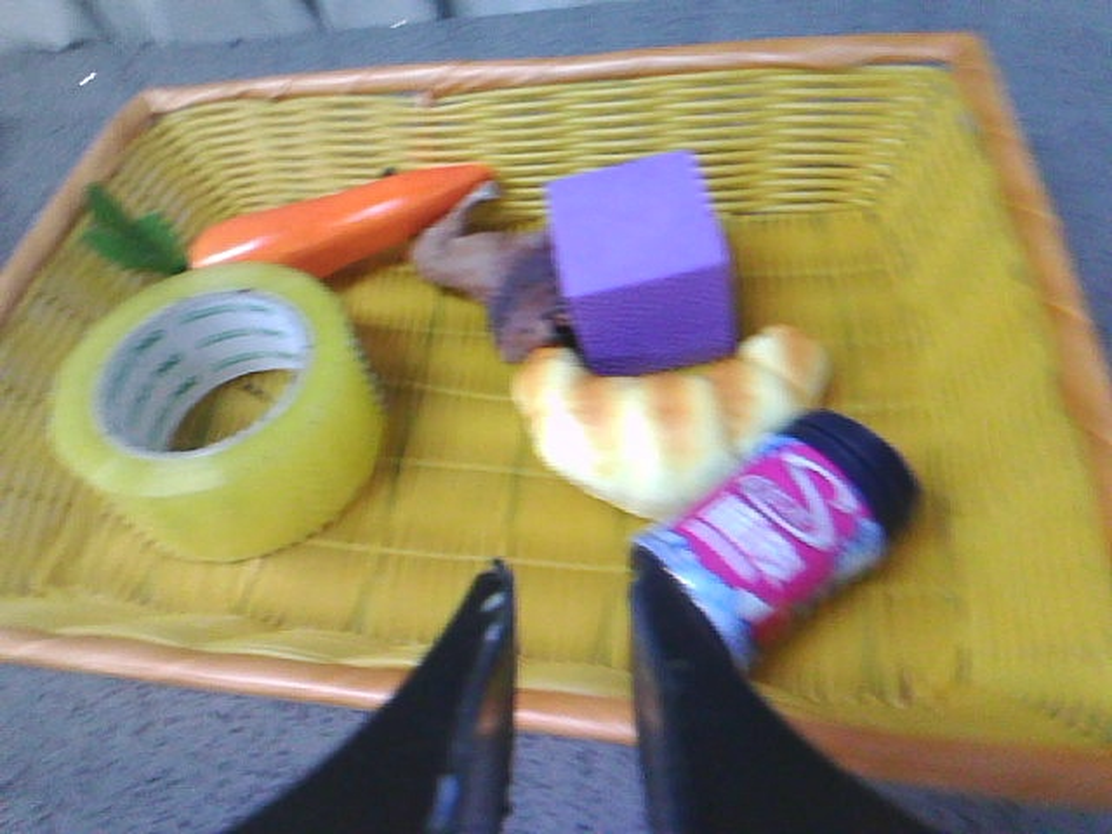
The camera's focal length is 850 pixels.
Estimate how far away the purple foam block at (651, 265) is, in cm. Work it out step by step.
True size ≈ 6.2 cm
Edges: (558, 288), (728, 247)
Size in the image = √((728 − 558)² + (288 − 247)²) = 175 px
Depth = focal length × true size / size in the image = 850 × 6.2 / 175 = 30.1 cm
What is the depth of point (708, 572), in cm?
23.8
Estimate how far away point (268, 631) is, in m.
0.281
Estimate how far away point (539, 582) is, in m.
0.300
